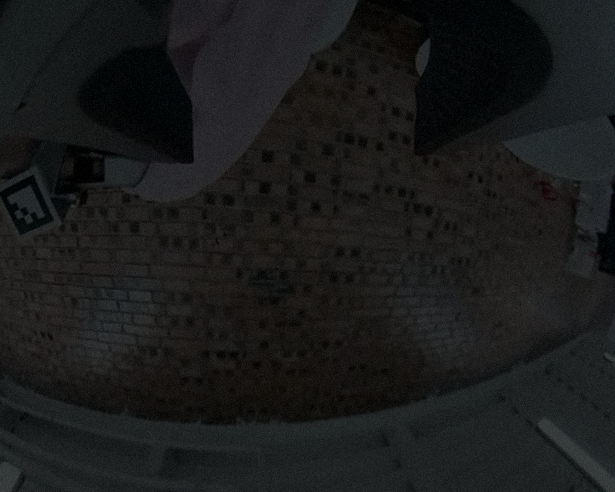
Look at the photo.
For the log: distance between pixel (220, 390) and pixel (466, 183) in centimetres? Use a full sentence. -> The distance from pixel (220, 390) to pixel (466, 183) is 176.7 cm.
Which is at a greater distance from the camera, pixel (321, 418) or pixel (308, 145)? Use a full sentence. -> Comparing pixel (308, 145) and pixel (321, 418), the more distant object is pixel (321, 418).
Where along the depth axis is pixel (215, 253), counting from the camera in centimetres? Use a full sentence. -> Pixel (215, 253) sits 88.0 cm from the camera.
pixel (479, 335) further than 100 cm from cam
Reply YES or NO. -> YES.
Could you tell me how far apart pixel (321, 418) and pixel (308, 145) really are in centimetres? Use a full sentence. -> The actual distance between pixel (321, 418) and pixel (308, 145) is close to 157.1 cm.
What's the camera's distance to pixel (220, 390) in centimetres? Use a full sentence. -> From where the picture was taken, pixel (220, 390) is about 100.8 cm away.
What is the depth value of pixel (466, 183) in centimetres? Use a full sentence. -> Along the camera's viewing axis, pixel (466, 183) is 108.1 cm out.
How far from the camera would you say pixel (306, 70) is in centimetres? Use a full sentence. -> The distance from the camera to pixel (306, 70) is 81.3 cm.
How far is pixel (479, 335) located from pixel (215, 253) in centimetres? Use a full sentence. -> A string stretched from pixel (479, 335) to pixel (215, 253) would measure 188.3 cm.
